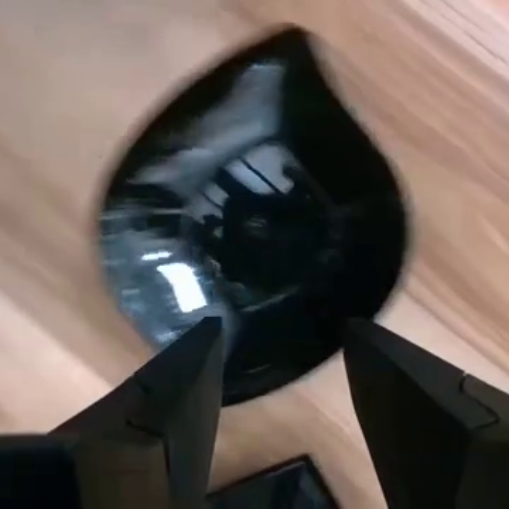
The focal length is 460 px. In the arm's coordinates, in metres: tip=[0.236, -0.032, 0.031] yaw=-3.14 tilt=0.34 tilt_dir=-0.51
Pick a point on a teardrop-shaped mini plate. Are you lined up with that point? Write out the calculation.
Teardrop-shaped mini plate: at (259, 276)
Where the gripper would land: (306, 303)
Gap right in the image ≈ -0.014 m
Gap up in the image ≈ 0.007 m
Image right, in the arm's axes = (cos(yaw), sin(yaw)) = (cos(-3.14), sin(-3.14)) = (-1.000, -0.002)
Image up, in the arm's axes = (-sin(yaw), cos(yaw)) = (0.002, -1.000)
Move = gap right * image right + gap up * image up = -0.014 * (-1.000, -0.002) + 0.007 * (0.002, -1.000) = (0.014, -0.007) m
Target = tip + move = (0.236, -0.032) + (0.014, -0.007) = (0.250, -0.039) m
Length of the move = sqrt(0.014^2 + (-0.007)^2) = 0.016 m
Lined up (within 0.02 m)? 0.016 < 0.02, so yes
